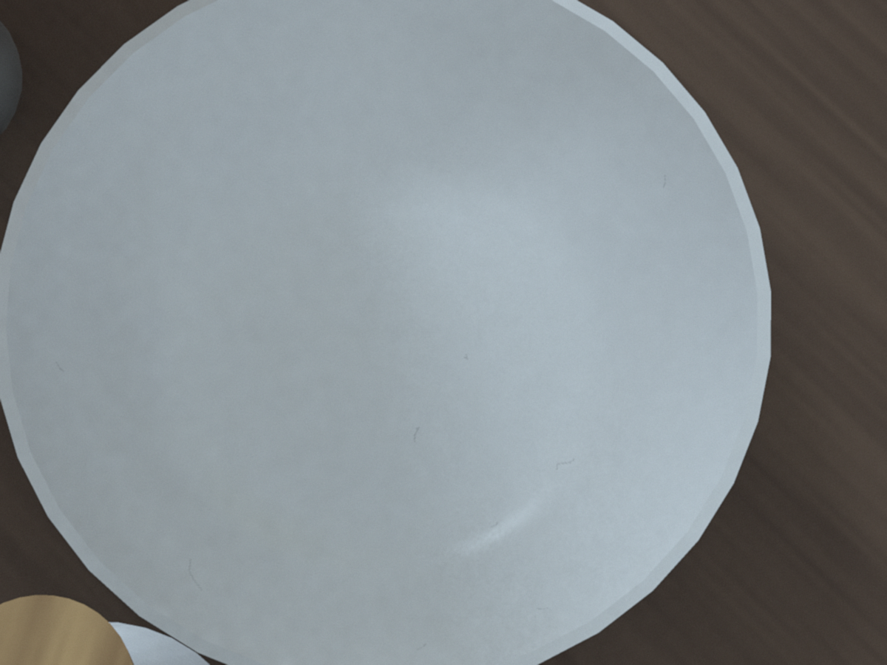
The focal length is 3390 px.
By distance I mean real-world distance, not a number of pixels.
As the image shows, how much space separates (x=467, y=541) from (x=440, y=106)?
10.3 centimetres

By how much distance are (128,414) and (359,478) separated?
5.4cm

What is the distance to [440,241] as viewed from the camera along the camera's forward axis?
2.587 ft

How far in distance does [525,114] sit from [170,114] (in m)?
0.08

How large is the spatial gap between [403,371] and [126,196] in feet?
0.25

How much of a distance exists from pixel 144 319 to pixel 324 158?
0.06 m

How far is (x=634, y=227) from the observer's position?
0.78 m

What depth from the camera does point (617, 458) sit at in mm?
766

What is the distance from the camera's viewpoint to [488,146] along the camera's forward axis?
79.0 centimetres

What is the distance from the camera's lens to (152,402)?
772 mm

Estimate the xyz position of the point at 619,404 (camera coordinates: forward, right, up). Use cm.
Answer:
(77.2, 4.0, -1.6)

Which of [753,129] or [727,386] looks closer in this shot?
[727,386]

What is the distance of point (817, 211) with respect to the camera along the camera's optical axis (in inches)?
31.30

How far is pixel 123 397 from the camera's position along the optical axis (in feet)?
2.52

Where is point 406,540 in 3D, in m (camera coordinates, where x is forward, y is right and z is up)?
(0.768, -0.008, -0.047)

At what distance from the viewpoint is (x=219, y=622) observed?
0.74m

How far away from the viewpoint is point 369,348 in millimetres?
781

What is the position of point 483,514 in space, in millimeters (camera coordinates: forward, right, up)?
(770, 9, -41)

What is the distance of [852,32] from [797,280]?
64 millimetres
